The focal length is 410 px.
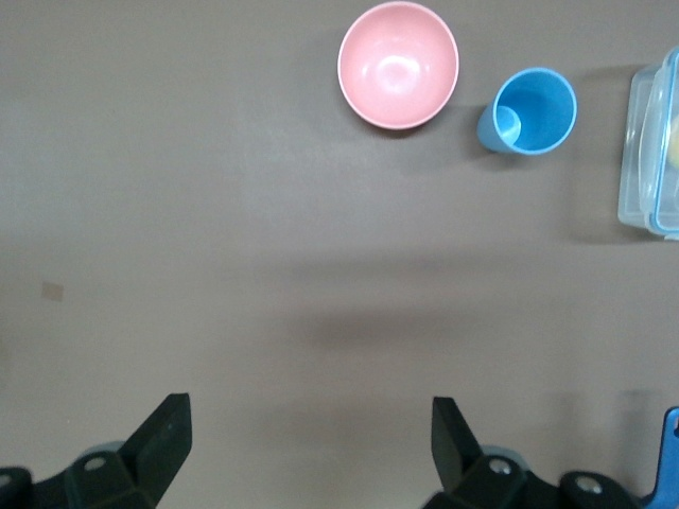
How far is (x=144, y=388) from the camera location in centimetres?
58.1

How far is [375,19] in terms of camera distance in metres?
0.46

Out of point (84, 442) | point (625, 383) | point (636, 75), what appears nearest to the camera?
point (636, 75)

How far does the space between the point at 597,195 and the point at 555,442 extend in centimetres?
34.5

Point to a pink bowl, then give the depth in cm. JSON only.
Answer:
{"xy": [398, 64], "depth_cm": 49.3}

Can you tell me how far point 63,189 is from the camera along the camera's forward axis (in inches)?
21.39

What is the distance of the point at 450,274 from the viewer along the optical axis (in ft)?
1.78

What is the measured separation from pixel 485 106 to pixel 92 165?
1.685ft

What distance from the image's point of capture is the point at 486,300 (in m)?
0.55

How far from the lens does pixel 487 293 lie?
545 mm

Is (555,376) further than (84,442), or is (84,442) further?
(84,442)

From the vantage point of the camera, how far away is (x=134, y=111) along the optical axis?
52.6cm

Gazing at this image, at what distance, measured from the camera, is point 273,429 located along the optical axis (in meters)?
0.58

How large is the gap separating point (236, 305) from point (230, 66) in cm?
31.0

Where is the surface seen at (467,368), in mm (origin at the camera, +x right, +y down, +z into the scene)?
(171, 154, 561)

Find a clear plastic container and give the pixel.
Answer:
[649, 148]

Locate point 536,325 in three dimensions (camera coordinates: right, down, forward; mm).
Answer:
(261, 93, 549)

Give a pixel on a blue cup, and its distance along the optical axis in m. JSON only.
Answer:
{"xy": [530, 111], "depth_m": 0.476}

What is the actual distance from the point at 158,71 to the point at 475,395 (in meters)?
0.60
